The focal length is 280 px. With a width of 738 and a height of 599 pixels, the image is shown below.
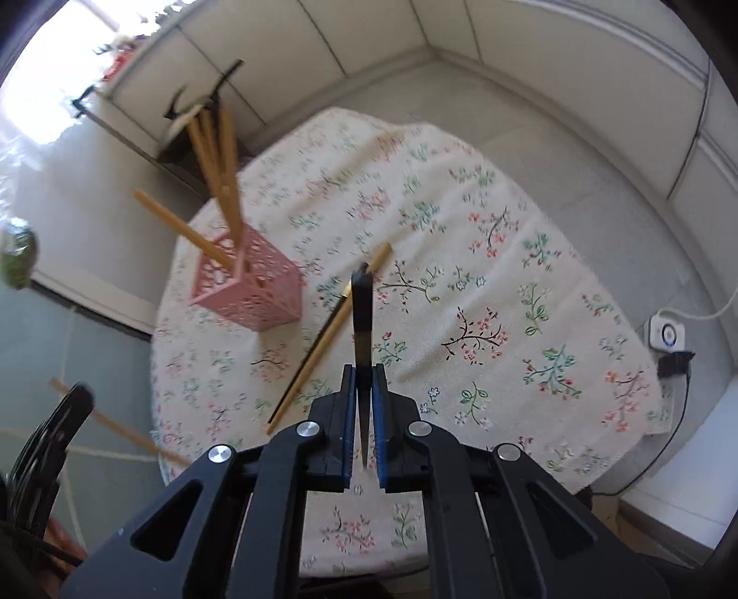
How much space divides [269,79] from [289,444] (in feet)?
4.116

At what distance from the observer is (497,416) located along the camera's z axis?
0.196m

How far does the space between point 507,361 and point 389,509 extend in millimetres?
163

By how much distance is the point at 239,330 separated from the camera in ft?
1.123

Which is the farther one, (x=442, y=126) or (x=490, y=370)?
(x=442, y=126)

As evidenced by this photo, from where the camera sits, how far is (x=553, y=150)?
0.536m

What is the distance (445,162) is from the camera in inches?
11.99

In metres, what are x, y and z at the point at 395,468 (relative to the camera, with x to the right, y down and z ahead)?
(0.008, 0.043, 0.066)

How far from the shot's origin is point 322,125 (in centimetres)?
44.2

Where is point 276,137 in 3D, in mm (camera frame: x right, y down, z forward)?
(-387, -740, 1060)

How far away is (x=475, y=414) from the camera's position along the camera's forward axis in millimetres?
205

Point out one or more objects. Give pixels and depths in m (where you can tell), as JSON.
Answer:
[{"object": "floral tablecloth", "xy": [485, 277], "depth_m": 0.242}, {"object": "gold band", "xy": [363, 345]}]

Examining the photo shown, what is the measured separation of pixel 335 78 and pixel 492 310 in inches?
47.32

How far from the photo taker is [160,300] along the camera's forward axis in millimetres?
663

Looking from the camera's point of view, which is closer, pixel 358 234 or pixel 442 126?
pixel 358 234

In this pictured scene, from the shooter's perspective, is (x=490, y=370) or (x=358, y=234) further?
(x=358, y=234)

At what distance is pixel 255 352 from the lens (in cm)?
31.8

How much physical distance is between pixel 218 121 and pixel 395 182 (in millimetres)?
841
